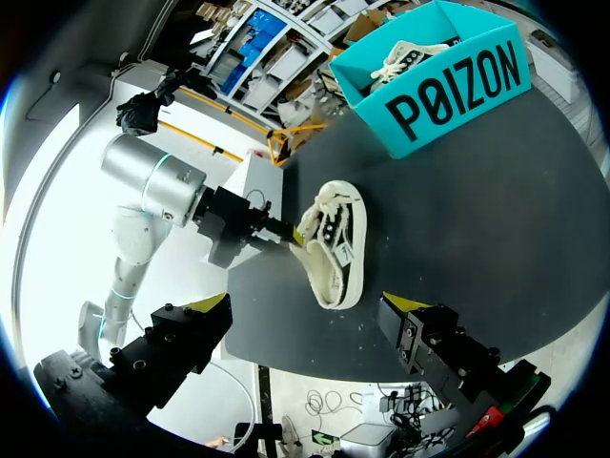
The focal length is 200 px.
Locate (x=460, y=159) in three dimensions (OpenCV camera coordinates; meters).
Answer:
(0.264, -0.114, 0.256)

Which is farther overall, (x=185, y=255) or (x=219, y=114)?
(x=219, y=114)

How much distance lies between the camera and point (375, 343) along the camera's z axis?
280mm

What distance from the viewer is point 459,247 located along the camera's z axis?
23.0 cm

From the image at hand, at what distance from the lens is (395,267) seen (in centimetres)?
30.5

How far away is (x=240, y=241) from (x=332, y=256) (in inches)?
6.25

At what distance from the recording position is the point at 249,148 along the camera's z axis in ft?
7.415

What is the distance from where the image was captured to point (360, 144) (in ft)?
1.496

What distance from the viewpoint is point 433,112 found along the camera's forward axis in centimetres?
24.9

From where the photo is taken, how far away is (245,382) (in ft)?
4.322

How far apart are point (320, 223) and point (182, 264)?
142.4 cm

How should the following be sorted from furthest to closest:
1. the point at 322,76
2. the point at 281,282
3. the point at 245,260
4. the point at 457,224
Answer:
1. the point at 322,76
2. the point at 245,260
3. the point at 281,282
4. the point at 457,224

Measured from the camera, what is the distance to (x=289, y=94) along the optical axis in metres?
2.143

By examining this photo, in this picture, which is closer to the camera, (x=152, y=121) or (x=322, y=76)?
(x=152, y=121)

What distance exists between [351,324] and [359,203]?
0.220m

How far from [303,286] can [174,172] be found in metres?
0.356

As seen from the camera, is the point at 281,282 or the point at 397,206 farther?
the point at 281,282

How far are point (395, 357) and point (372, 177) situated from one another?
34.4 centimetres

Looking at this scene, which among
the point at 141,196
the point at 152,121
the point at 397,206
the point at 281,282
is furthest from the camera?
the point at 152,121

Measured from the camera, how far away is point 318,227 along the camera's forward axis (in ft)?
1.244

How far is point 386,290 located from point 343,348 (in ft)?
0.448

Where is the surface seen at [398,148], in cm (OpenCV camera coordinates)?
(17.6, -14.8, 33.4)

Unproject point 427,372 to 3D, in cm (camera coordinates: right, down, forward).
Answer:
(4.4, 5.3, 4.9)
